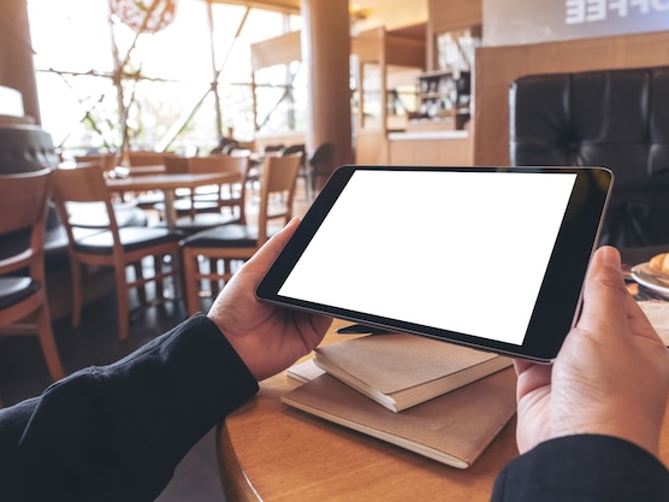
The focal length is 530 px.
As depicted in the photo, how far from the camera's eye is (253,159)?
318 inches

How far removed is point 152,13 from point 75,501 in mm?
5347

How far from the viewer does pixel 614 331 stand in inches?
14.6

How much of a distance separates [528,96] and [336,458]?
166cm

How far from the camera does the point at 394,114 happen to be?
11.6m

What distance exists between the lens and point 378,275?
53 cm

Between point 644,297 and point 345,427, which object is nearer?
point 345,427

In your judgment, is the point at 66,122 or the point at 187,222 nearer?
the point at 187,222

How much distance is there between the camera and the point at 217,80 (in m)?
11.5

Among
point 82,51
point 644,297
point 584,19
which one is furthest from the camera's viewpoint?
point 82,51

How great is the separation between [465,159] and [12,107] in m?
3.59

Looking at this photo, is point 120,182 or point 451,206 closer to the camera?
point 451,206

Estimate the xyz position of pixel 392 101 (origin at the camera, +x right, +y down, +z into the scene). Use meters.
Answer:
(1.32, -3.36, 11.83)

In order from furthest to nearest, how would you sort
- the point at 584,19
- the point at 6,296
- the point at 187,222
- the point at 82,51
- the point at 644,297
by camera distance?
the point at 82,51, the point at 187,222, the point at 584,19, the point at 6,296, the point at 644,297

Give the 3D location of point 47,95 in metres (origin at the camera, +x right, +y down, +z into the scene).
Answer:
(-5.26, -2.84, 9.71)

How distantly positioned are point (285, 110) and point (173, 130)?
288 centimetres

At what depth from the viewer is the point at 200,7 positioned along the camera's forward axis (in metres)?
11.0

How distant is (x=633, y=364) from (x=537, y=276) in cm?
11

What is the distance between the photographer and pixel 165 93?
10.9 m

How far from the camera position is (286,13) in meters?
12.4

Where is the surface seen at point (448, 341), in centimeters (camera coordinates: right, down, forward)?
(10, 8, 45)

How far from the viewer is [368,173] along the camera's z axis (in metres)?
0.65

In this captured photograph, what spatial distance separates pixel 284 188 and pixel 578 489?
9.48ft
